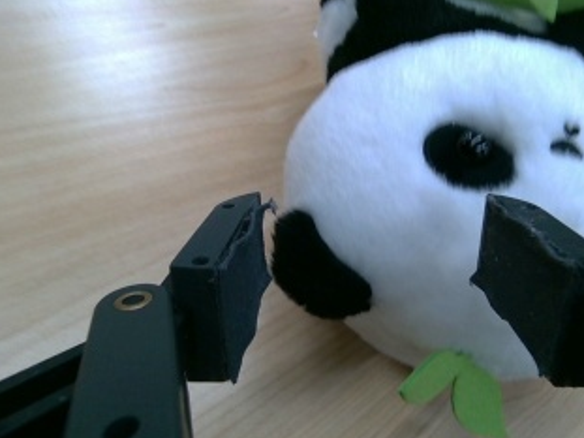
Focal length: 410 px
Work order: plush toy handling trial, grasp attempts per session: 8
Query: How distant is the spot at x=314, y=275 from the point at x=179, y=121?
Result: Approx. 12.9 cm.
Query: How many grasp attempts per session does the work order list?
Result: The work order lists 8 grasp attempts per session.
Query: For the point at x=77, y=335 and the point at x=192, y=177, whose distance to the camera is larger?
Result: The point at x=192, y=177.
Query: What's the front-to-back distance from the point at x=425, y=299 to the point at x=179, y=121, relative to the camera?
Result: Approx. 8.7 cm.
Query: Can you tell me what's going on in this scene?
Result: A fluffy, round panda toy sits on a pale wood-grain surface, partly cut off by the right edge of the picture. Two black gripper fingers reach in from the sides, and green leaf-shaped pieces show at the top and bottom of the toy.
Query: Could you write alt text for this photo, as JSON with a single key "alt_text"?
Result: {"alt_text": "A round black-and-white panda plush with green leaf-shaped pieces on a light wooden surface, with black gripper fingers in front of it."}
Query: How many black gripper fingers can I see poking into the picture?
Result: Two
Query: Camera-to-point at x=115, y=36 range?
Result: Approx. 25.4 cm.
